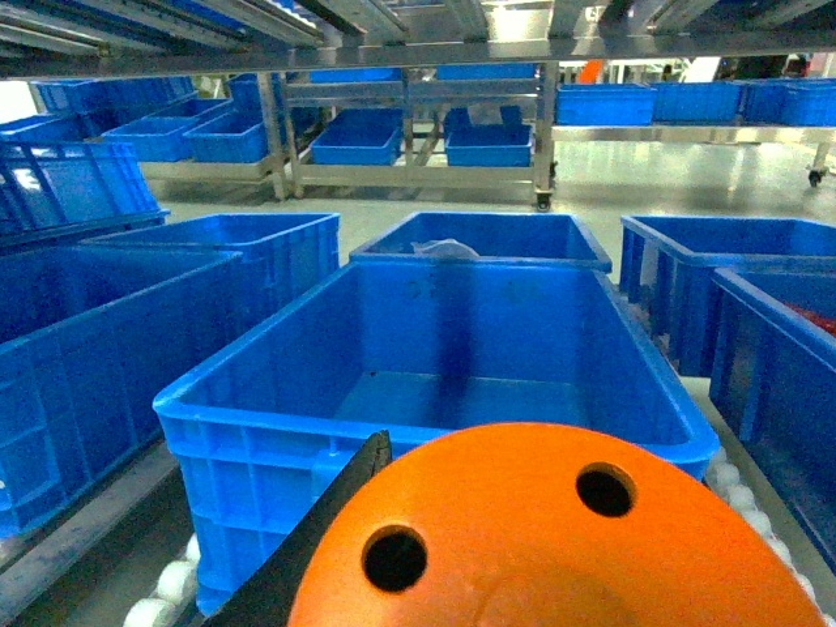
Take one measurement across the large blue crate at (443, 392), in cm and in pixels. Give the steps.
Physical span ≈ 35.7 cm
Opposite edges: (180, 465), (645, 337)
Span in pixels = √((645 − 180)² + (465 − 337)²) = 482 px
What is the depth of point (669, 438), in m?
0.317
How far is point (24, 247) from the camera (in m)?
0.883
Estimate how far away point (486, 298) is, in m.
0.678
